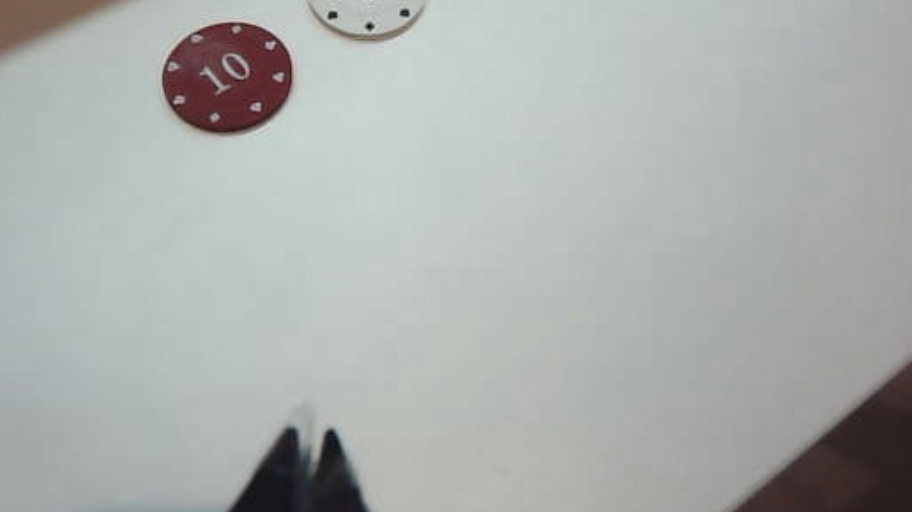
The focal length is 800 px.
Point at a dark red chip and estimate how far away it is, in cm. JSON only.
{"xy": [225, 78], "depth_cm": 24.2}
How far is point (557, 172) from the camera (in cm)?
22.9
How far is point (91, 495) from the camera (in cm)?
18.7
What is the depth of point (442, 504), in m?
0.19
